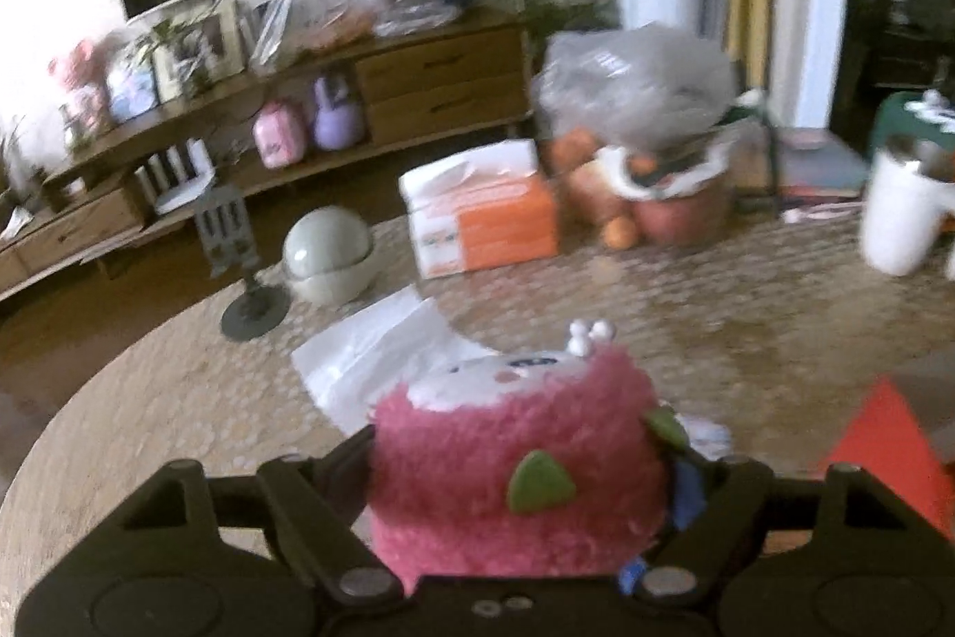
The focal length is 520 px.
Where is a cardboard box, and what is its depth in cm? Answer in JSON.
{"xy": [483, 208], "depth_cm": 44.3}
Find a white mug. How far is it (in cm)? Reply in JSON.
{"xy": [911, 196], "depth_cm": 37.3}
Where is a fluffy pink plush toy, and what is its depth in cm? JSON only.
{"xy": [525, 464], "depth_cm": 10.4}
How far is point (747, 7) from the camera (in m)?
1.297
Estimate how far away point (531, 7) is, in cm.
145.4
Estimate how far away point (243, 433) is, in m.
0.367
